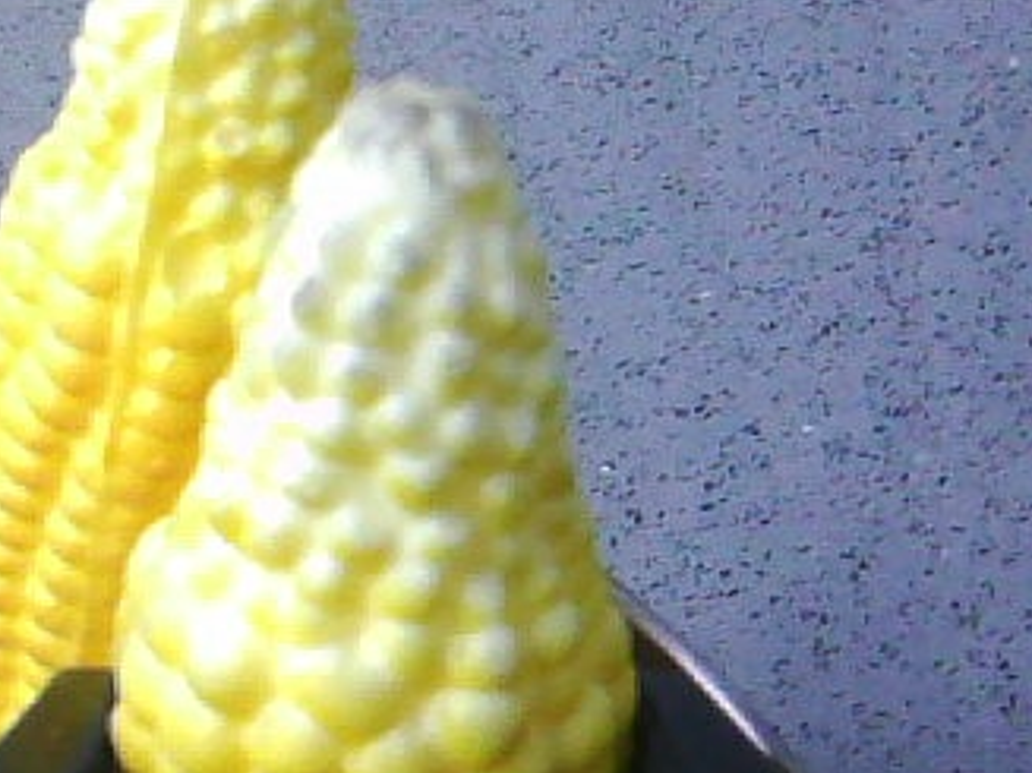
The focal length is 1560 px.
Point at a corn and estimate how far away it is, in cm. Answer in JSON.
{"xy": [373, 717], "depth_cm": 9.6}
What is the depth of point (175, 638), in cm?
9.8
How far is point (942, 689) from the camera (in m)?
0.301
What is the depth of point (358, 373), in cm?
9.3
